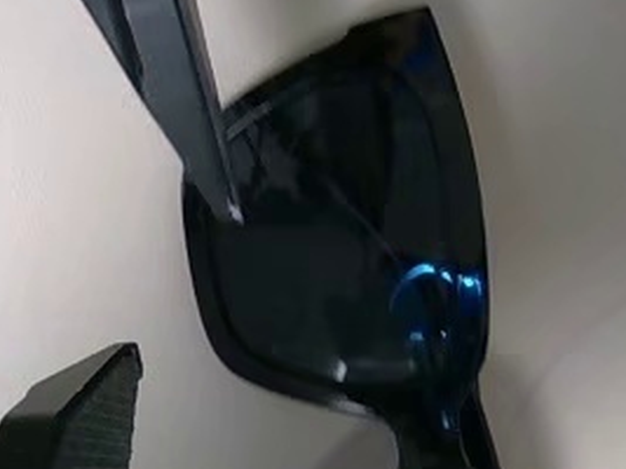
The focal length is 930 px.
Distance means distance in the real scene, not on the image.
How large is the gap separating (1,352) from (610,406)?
0.375 feet

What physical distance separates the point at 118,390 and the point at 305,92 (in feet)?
0.232

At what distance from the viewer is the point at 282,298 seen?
0.164 m

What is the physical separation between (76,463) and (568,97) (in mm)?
118

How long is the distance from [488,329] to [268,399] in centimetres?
4.3

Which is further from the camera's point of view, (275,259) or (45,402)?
(275,259)

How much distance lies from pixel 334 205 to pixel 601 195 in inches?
2.06

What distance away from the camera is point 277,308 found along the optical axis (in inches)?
6.45

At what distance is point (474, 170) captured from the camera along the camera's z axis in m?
0.166

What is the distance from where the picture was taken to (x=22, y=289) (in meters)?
0.165

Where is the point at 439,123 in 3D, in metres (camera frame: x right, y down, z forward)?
(0.023, -0.020, 0.166)

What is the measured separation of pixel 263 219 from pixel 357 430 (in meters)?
0.043

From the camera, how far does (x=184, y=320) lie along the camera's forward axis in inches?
6.59

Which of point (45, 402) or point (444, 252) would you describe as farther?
point (444, 252)

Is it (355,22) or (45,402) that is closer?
(45,402)

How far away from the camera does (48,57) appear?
0.166 meters

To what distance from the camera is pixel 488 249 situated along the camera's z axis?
173 millimetres

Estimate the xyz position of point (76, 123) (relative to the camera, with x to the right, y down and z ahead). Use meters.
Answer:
(-0.042, -0.019, 0.166)

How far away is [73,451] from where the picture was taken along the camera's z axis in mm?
98

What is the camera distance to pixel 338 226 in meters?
0.164

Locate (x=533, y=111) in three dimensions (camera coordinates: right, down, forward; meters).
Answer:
(0.041, -0.023, 0.174)
